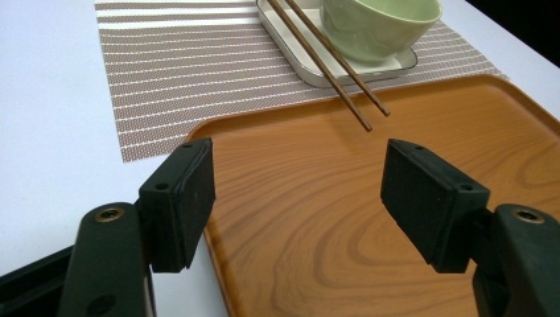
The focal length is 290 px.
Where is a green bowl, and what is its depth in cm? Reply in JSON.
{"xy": [371, 28], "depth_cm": 25.6}
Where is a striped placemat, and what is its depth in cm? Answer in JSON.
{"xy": [197, 65], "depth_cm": 25.2}
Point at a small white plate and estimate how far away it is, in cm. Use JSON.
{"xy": [280, 35], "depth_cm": 30.8}
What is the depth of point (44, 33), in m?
0.230
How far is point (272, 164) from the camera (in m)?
0.201
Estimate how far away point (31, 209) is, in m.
0.152
